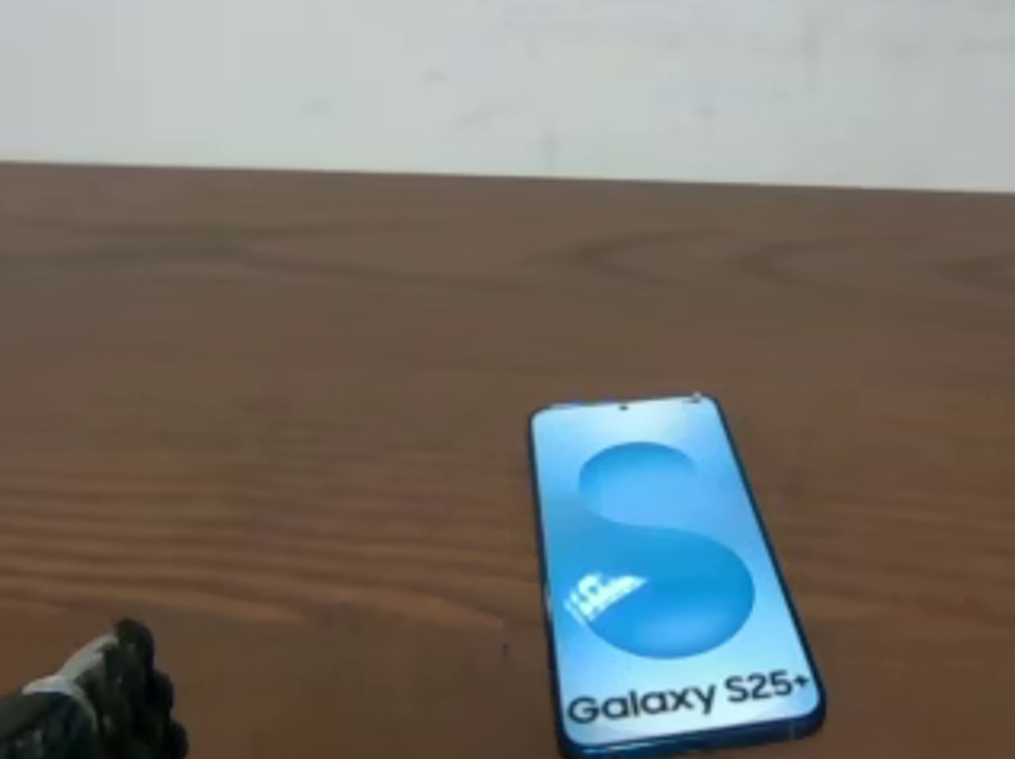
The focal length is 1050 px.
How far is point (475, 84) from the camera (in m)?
0.588
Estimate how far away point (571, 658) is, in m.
0.299
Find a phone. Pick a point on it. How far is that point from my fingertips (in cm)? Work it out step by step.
Where the fingertips would meet: pixel (655, 719), depth ~ 9.5 cm
Phone: pixel (680, 658), depth ~ 30.0 cm
Forward = object depth - fingertip depth = 30.0 - 9.5 = 20.5 cm
Right of the fingertips ~ 0.5 cm
Down from the fingertips ~ 5.5 cm
Distance = sqrt(forward**2 + right**2 + down**2) = sqrt(20.5**2 + 0.5**2 + 5.5**2) = 21.2 cm
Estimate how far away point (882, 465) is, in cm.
39.4
